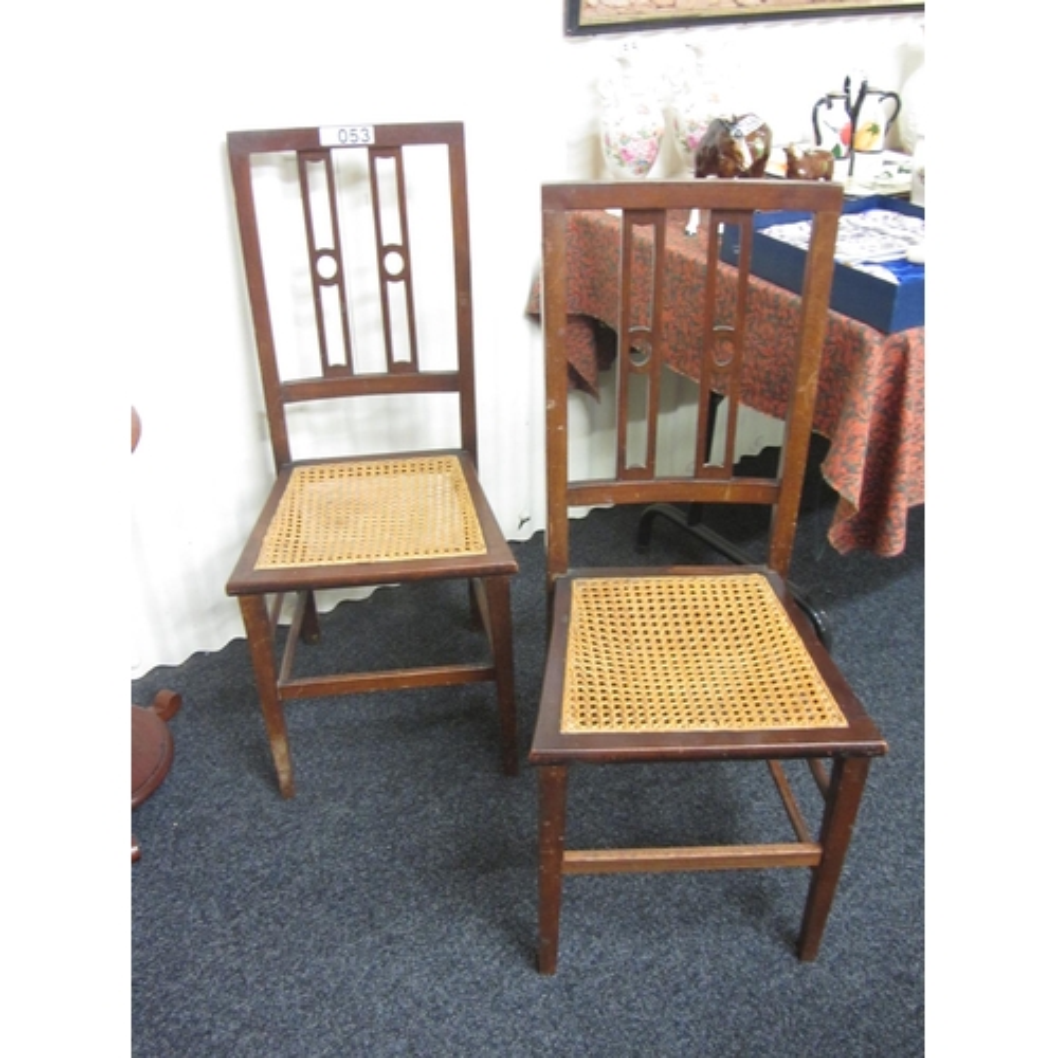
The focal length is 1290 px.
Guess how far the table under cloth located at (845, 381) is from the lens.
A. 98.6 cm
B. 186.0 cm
B. 186.0 cm

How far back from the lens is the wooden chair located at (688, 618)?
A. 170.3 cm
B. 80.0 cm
A. 170.3 cm

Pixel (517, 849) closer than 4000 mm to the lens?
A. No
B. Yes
B. Yes

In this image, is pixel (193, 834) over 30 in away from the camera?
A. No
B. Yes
B. Yes

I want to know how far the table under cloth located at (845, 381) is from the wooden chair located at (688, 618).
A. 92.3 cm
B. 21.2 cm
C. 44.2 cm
C. 44.2 cm

